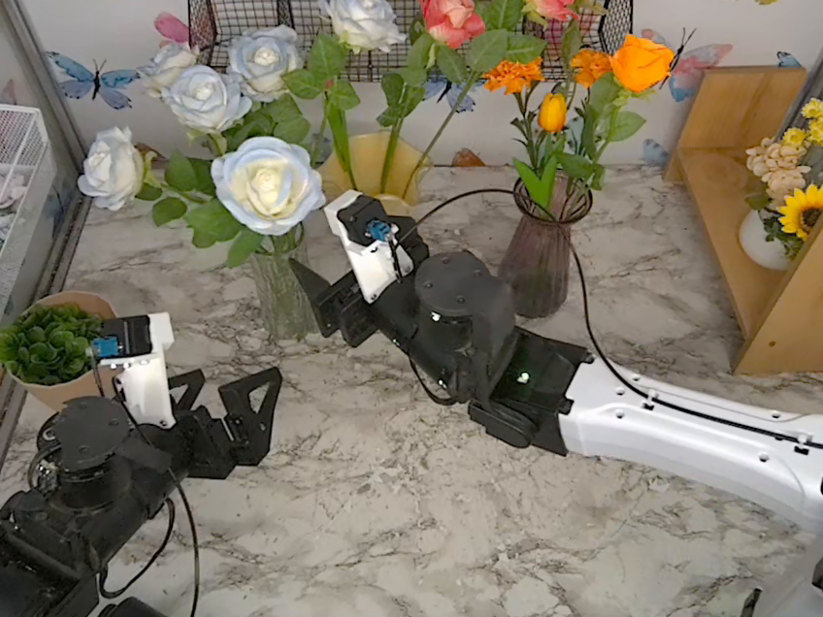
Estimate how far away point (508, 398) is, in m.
0.560
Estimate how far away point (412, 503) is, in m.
0.882
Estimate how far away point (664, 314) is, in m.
1.057
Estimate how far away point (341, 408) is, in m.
0.959
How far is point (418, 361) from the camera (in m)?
0.608
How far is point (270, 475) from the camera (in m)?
0.899
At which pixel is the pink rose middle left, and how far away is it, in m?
(452, 16), 0.816 m
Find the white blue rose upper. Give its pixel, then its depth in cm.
(115, 173), 71.8 cm
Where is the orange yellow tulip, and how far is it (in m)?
(555, 113), 0.861 m
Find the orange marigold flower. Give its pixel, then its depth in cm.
(511, 78), 84.8 cm
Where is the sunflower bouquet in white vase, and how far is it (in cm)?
(790, 174), 88.7 cm
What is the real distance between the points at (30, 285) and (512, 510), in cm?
79.6
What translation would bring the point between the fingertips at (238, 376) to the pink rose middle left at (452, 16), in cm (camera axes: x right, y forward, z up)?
21.0, 13.8, 37.5
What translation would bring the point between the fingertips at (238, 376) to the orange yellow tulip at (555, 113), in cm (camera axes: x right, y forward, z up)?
33.4, 18.3, 27.5
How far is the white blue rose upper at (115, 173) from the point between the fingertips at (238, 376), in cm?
23.5
